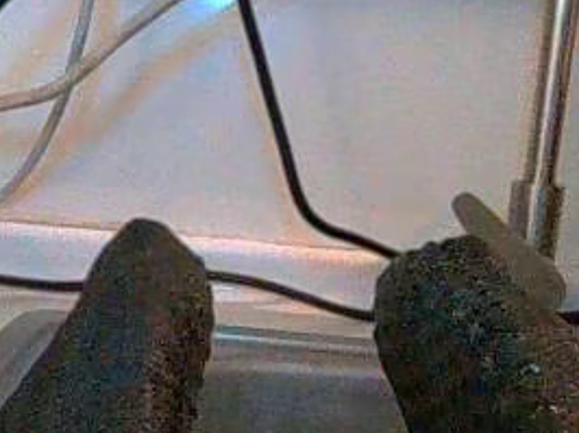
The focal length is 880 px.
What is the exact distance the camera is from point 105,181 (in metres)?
0.501

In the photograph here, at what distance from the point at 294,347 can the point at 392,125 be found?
148 mm

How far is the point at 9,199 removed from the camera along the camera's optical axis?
1.644 ft

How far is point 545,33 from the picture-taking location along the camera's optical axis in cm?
44.7

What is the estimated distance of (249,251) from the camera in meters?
0.499

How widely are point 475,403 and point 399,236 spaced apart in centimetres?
43.6

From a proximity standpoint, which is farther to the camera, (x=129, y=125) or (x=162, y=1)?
(x=129, y=125)

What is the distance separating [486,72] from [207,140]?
0.537 feet

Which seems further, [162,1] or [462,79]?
[462,79]

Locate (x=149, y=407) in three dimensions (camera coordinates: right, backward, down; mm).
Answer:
(-12, -70, 16)

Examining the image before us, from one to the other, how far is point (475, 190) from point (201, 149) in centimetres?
16.1

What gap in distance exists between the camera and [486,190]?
1.674 feet

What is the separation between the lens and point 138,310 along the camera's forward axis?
8.4 centimetres

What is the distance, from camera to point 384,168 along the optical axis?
19.91 inches

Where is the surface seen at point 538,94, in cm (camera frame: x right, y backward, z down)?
(12.7, -45.1, -6.3)

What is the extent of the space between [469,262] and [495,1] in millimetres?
431

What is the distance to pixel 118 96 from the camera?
1.604 ft

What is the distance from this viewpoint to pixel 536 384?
7.4 cm

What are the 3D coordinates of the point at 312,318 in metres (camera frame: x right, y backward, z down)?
(0.011, -0.478, 0.056)

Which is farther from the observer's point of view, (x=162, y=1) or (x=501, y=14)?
(x=501, y=14)
